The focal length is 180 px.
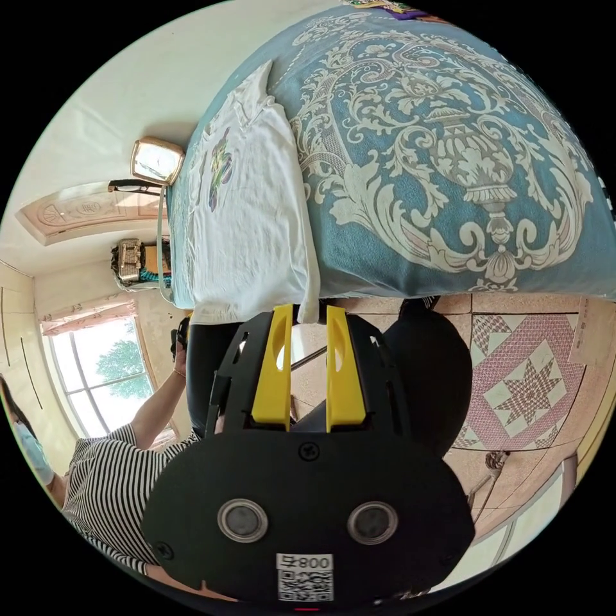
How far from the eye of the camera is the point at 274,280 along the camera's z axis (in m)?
0.305

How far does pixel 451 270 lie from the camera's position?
0.462 feet

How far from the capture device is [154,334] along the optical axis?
2.833 m

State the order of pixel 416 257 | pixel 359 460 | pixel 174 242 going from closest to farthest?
pixel 359 460 → pixel 416 257 → pixel 174 242

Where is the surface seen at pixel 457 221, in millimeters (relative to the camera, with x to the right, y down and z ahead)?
(129, -79, 113)

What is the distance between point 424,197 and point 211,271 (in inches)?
22.26

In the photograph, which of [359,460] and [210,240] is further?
[210,240]

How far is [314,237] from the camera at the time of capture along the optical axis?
22.1 centimetres

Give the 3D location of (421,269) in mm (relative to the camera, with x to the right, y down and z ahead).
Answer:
(113, -44, 160)

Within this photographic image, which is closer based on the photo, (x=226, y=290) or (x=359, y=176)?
(x=359, y=176)

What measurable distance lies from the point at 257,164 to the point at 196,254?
502 mm

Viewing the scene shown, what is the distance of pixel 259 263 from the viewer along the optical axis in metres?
0.319

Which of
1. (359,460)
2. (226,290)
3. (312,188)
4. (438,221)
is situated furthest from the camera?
(226,290)

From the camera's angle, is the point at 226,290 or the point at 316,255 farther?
the point at 226,290

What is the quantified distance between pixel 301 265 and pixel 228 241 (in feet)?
0.896

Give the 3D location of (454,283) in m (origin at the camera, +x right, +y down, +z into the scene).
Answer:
(0.155, -0.030, 0.154)

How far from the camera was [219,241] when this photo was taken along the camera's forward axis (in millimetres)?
441

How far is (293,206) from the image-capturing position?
233mm

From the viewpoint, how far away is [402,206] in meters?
0.141

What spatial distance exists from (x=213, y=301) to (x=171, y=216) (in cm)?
120.9

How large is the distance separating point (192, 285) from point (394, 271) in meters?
0.816

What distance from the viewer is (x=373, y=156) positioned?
14.8cm

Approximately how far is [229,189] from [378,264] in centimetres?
44.3
